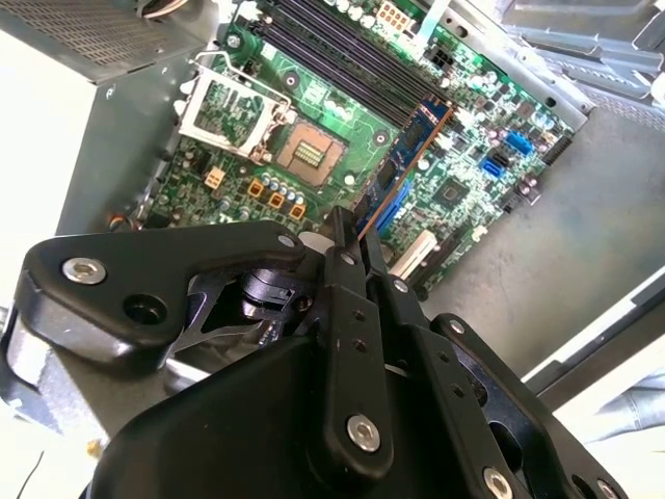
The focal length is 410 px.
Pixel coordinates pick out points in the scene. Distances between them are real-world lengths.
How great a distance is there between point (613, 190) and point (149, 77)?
0.895ft

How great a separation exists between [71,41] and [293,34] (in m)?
0.139

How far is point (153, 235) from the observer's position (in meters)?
0.088

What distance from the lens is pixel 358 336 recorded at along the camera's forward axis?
0.280ft

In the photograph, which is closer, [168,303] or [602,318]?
[168,303]

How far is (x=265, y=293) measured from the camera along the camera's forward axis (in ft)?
0.358

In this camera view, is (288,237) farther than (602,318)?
No

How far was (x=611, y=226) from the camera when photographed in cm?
24.2

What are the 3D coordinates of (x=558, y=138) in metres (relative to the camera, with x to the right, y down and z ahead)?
(0.167, -0.081, 0.299)

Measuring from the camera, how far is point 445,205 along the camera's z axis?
0.328m

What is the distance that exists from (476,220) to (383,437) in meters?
0.297

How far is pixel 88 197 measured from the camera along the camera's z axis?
0.199m

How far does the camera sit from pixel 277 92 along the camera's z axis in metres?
0.282

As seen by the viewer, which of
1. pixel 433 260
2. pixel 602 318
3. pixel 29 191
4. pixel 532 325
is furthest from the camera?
pixel 433 260

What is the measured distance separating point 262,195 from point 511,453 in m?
0.264

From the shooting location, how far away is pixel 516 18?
24.9cm

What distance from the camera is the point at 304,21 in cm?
25.7

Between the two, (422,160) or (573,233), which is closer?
(573,233)

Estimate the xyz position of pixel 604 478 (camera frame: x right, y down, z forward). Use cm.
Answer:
(5.6, 4.7, 8.3)

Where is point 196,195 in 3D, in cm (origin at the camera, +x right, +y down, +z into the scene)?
(-10.6, -4.2, 32.5)

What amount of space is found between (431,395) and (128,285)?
6.0 cm

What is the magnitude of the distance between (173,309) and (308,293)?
4.7cm

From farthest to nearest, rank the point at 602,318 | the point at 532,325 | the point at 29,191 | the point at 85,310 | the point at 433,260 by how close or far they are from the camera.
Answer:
the point at 433,260 > the point at 532,325 > the point at 602,318 > the point at 29,191 > the point at 85,310
